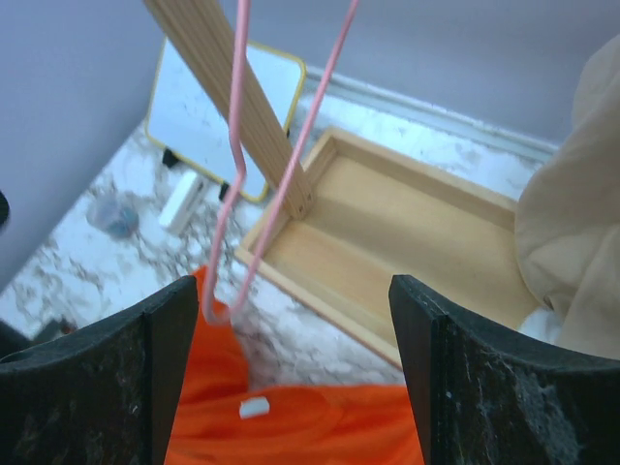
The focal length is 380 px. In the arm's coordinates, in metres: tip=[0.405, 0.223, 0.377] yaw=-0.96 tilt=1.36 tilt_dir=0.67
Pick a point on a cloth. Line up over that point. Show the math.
Cloth: pixel (315, 425)
Where the gripper would land: (379, 379)
Gap right in the image ≈ -0.064 m
Gap up in the image ≈ -0.050 m
Image right, in the arm's axes = (cos(yaw), sin(yaw)) = (cos(-0.96), sin(-0.96)) = (0.574, -0.819)
Image up, in the arm's axes = (-sin(yaw), cos(yaw)) = (0.819, 0.574)
Move = gap right × image right + gap up × image up = -0.064 × (0.574, -0.819) + (-0.050) × (0.819, 0.574) = (-0.078, 0.024) m
Target = tip + move = (0.405, 0.223) + (-0.078, 0.024) = (0.327, 0.247) m
Length of the move = √((-0.078)² + 0.024²) = 0.082 m
Lined up already (within 0.02 m)? 0.082 ≥ 0.02, so no
